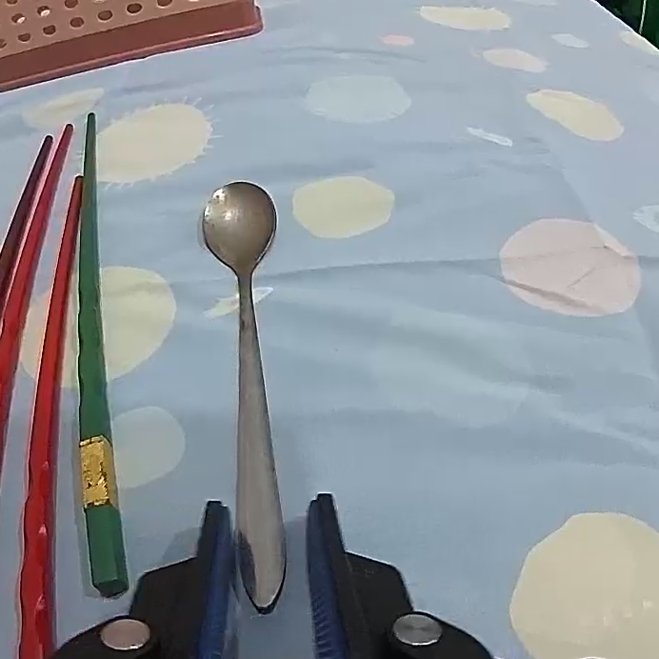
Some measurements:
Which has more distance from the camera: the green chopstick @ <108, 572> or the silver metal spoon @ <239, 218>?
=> silver metal spoon
